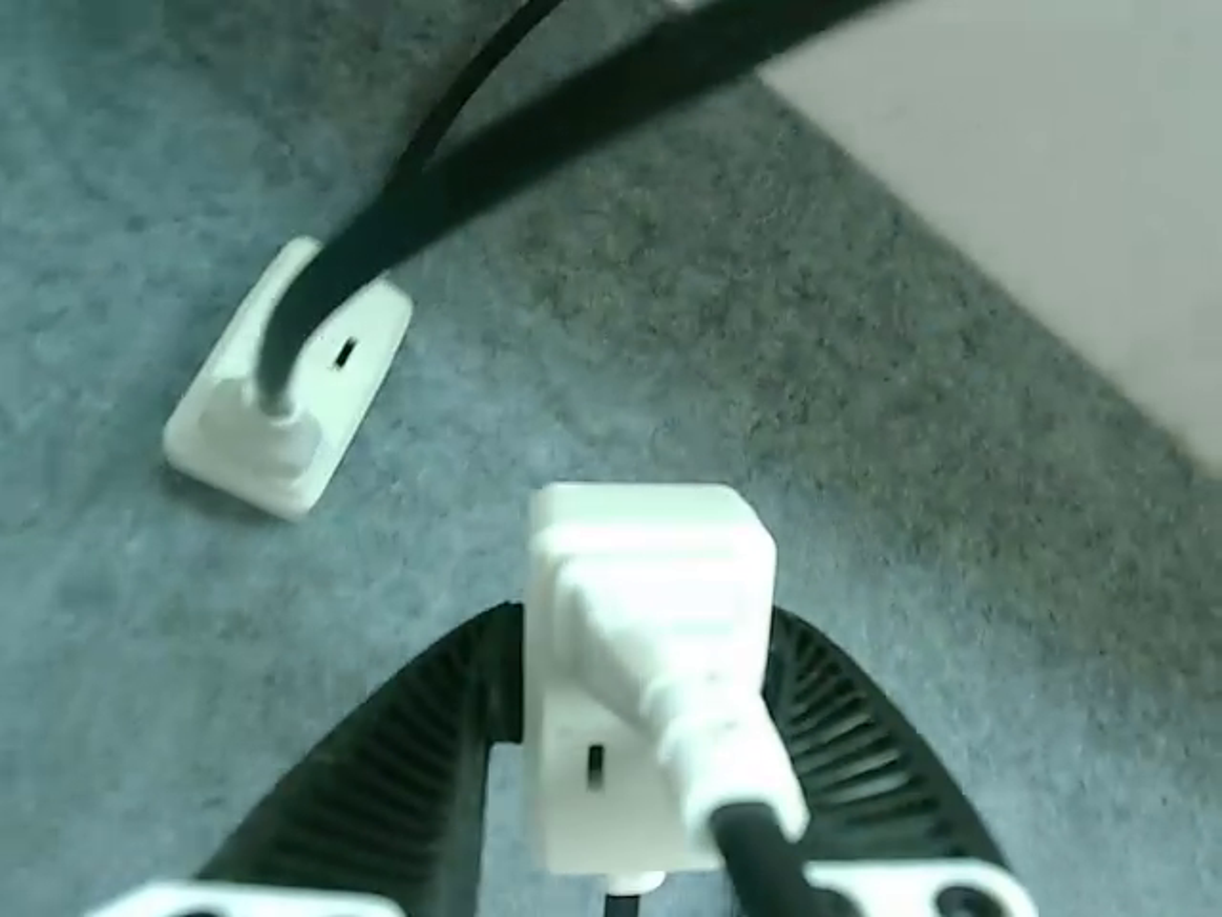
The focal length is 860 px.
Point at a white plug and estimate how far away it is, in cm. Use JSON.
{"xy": [617, 543], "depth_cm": 10.6}
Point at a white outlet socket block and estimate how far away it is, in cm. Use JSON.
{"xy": [277, 467], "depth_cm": 16.4}
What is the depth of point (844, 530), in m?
0.24
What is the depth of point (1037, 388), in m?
0.29
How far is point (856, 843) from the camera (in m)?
0.08
